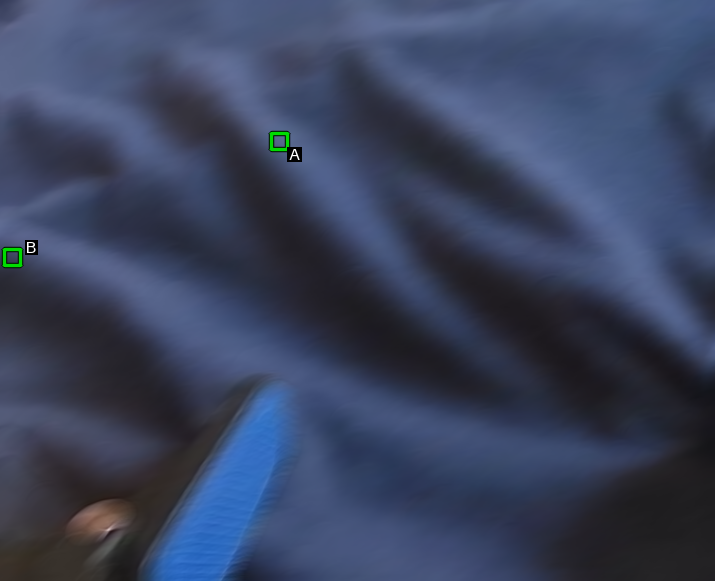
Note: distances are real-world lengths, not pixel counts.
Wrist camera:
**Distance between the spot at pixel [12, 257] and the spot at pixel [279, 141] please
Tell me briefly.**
Roughly 88 mm.

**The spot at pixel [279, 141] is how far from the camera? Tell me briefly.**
Maybe 181 mm.

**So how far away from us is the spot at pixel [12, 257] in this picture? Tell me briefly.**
173 mm, roughly.

